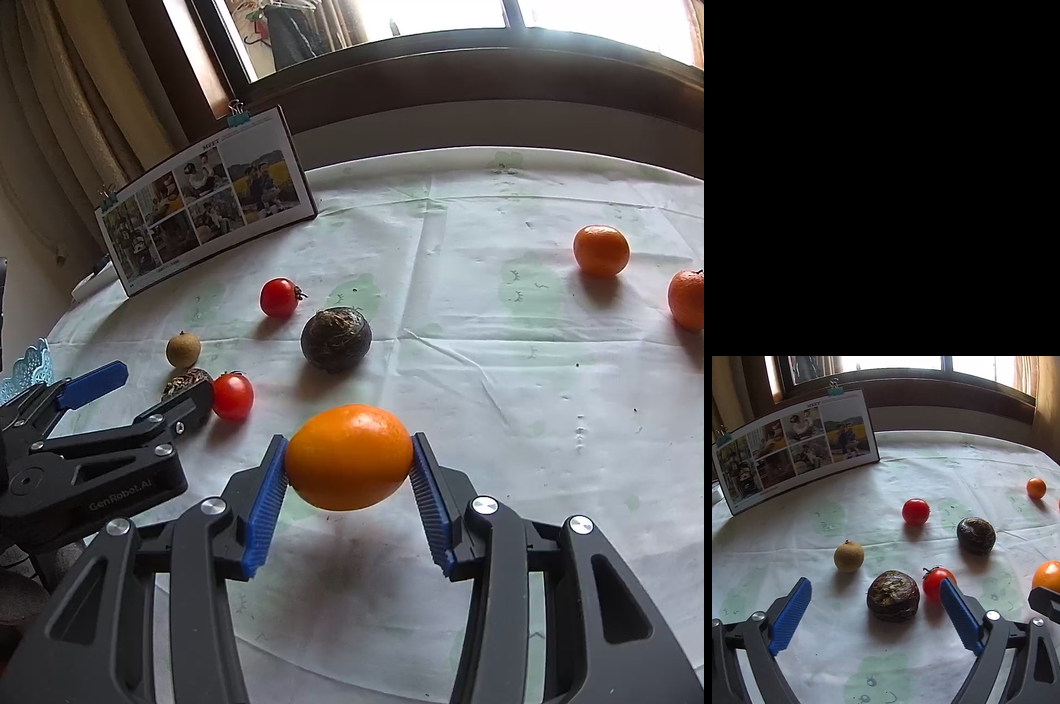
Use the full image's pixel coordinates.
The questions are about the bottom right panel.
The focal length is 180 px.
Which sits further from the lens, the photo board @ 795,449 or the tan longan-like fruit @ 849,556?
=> the photo board
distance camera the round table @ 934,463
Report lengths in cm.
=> around 28.0 cm
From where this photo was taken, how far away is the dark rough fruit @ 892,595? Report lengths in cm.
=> around 11.4 cm
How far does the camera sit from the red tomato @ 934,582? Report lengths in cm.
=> around 12.1 cm
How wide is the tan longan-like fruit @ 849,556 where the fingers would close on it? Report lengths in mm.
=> around 28 mm
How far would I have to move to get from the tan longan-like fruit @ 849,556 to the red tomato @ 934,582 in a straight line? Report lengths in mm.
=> around 72 mm
